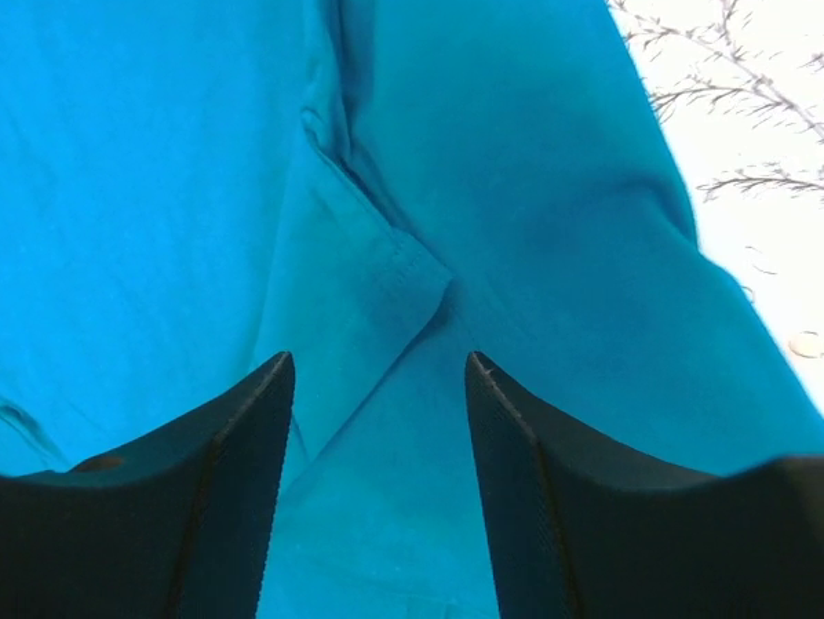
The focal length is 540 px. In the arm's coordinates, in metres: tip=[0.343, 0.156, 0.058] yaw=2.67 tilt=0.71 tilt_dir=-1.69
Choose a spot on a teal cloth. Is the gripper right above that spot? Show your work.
Teal cloth: at (375, 167)
Spot straight below the gripper: (412, 328)
Offset right in the picture ≈ -0.012 m
Offset up in the picture ≈ 0.053 m
Picture right, in the arm's axes = (cos(yaw), sin(yaw)) = (cos(2.67), sin(2.67)) = (-0.891, 0.454)
Picture up, in the arm's axes = (-sin(yaw), cos(yaw)) = (-0.454, -0.891)
Move = offset right · picture right + offset up · picture up = -0.012 · (-0.891, 0.454) + 0.053 · (-0.454, -0.891) = (-0.013, -0.053) m
Goal = tip + move = (0.343, 0.156) + (-0.013, -0.053) = (0.330, 0.103) m
Distance to move = √((-0.013)² + (-0.053)²) = 0.055 m
Lined up (within 0.02 m)? 0.055 ≥ 0.02, so no
